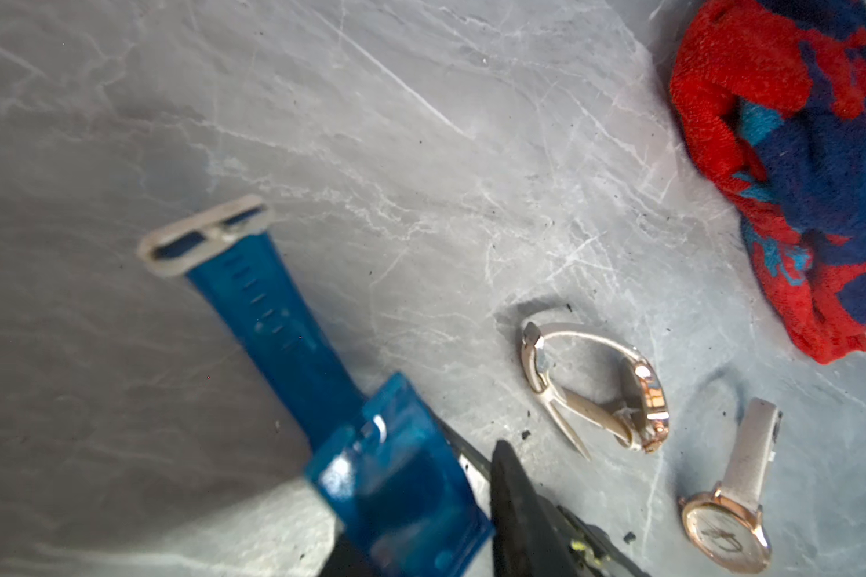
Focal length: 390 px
distance gripper fingertips→the translucent blue watch (cm)? Tell me briefly.

The gap is 3.0 cm.

